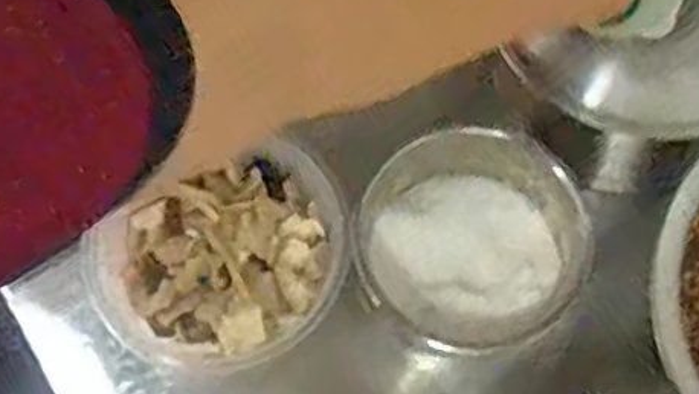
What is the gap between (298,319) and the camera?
1.977 ft

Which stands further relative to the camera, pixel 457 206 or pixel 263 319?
pixel 457 206

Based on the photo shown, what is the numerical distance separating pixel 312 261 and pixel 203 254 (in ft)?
0.24

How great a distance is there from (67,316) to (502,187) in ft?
1.09

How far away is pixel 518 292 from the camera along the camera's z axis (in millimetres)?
643

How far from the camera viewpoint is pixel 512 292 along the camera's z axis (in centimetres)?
64.6

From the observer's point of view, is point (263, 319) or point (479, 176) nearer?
point (263, 319)

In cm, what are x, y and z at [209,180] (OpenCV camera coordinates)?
(-9.6, -1.1, 64.8)

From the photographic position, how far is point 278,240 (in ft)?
2.10

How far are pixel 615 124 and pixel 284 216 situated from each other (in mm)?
235

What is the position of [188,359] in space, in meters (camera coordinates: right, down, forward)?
(-0.105, 0.106, 0.615)

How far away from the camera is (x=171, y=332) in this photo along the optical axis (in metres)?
0.62

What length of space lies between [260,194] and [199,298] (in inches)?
3.22

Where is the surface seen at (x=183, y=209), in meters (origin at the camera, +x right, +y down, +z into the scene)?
(-0.112, 0.009, 0.635)

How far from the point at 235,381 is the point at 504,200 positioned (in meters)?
0.23

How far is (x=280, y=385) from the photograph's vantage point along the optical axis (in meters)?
0.66

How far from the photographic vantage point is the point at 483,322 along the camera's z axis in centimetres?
63.6

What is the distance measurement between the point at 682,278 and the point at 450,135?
0.592 ft

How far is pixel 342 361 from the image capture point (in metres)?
0.66

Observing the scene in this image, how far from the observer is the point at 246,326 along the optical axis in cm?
60.1
